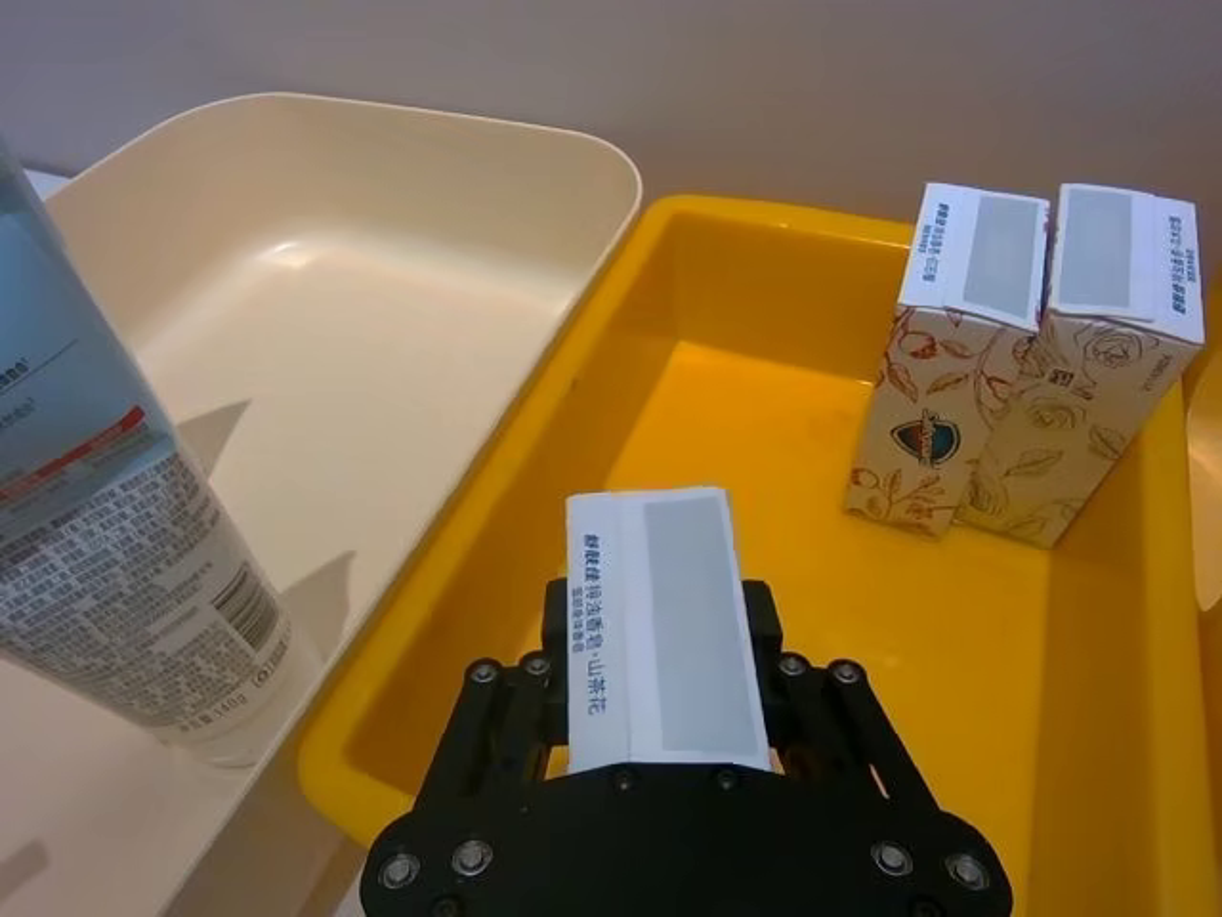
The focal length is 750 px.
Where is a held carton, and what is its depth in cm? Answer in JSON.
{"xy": [650, 575], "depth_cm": 14.9}
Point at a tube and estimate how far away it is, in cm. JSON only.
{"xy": [96, 518], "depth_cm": 16.5}
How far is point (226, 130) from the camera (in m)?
0.37
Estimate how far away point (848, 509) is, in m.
0.27
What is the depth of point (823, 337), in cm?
30.3
